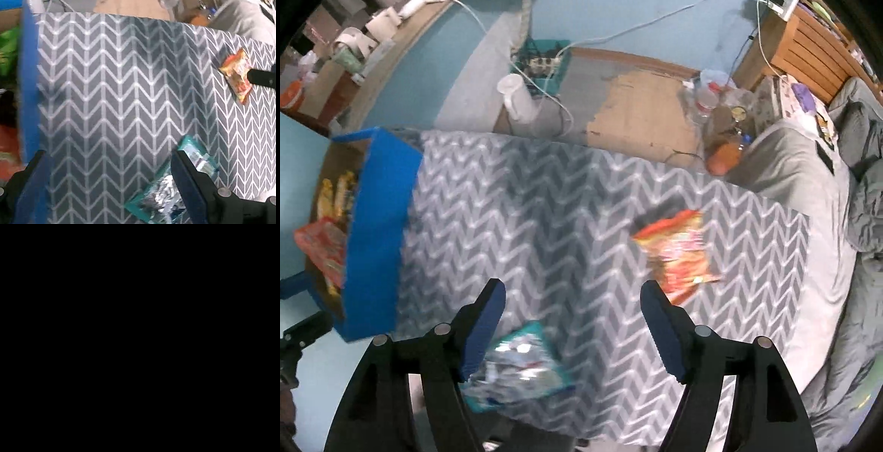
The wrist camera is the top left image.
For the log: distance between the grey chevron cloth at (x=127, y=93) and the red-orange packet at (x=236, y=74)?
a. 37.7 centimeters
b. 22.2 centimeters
b
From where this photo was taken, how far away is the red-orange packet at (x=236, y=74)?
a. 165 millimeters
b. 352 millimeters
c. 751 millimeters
b
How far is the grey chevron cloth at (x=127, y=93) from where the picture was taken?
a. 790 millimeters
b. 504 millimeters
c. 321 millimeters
c
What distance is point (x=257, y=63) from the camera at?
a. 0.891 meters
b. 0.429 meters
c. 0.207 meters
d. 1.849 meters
b
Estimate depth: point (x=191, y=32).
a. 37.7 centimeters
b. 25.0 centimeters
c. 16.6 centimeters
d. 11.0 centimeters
a
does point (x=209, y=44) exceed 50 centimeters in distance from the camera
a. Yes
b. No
b
